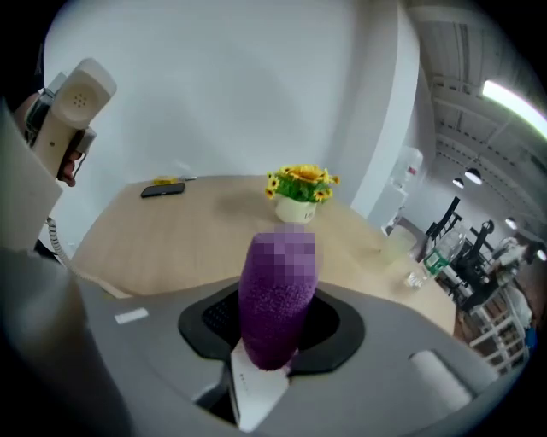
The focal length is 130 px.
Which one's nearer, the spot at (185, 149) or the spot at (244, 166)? the spot at (185, 149)
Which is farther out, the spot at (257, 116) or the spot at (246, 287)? the spot at (257, 116)
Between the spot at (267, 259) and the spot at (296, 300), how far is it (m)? ~0.03 metres
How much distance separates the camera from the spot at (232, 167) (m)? ~0.63 metres
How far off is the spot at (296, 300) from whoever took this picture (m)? ~0.07 metres
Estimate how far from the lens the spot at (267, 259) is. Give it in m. ~0.07 metres
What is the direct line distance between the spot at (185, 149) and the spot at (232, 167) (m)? ~0.24 metres
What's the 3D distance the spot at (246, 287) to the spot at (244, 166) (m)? ~0.68 metres
